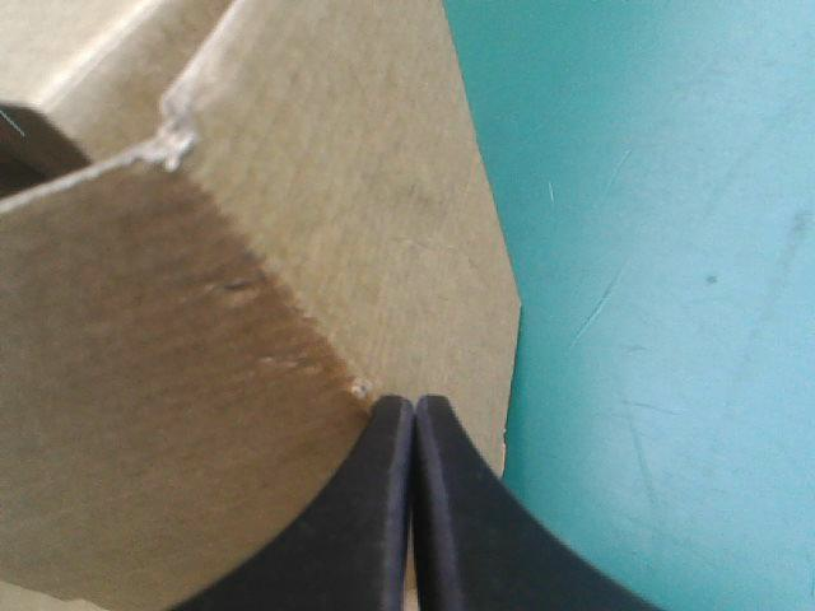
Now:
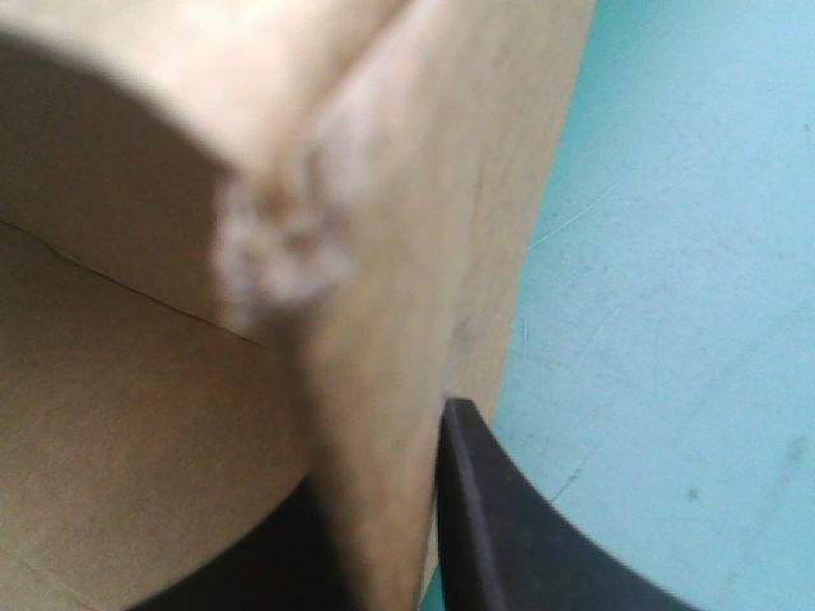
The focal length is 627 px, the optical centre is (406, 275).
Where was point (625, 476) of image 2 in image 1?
[652, 280]
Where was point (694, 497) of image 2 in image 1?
[714, 281]
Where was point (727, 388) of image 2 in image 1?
[732, 189]
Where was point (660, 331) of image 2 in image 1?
[666, 159]
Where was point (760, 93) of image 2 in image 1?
out of view
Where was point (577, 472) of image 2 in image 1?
[611, 288]
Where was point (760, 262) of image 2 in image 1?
[749, 75]
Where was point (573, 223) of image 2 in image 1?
[577, 92]
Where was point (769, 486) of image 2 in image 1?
[779, 257]
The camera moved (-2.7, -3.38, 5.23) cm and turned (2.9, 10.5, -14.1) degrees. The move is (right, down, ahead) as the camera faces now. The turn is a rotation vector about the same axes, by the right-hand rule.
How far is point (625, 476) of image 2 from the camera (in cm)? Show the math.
In image 1: (652, 280)
Lens distortion: small
With the camera's turn undone = (652, 280) rotated by (-2.9, -10.5, 14.1) degrees = (517, 354)
Shift in y = 354 - 476 = -122 px
Pixels from centre = 354 - 275 = 79 px
Depth = (focal length * move down - pixels from centre * move ahead) / shift = (627 * (-3.38) - 79 * 5.23) / (-122) = (-2119.26 - 413.17) / (-122) = -2532.43 / (-122) = 20.8 cm
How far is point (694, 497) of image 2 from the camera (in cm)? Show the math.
In image 1: (714, 281)
Lens distortion: small
With the camera's turn undone = (714, 281) rotated by (-2.9, -10.5, 14.1) degrees = (570, 368)
Shift in y = 368 - 497 = -129 px
Pixels from centre = 368 - 275 = 93 px
Depth = (focal length * move down - pixels from centre * move ahead) / shift = (627 * (-3.38) - 93 * 5.23) / (-129) = (-2119.26 - 486.39) / (-129) = -2605.65 / (-129) = 20.2 cm
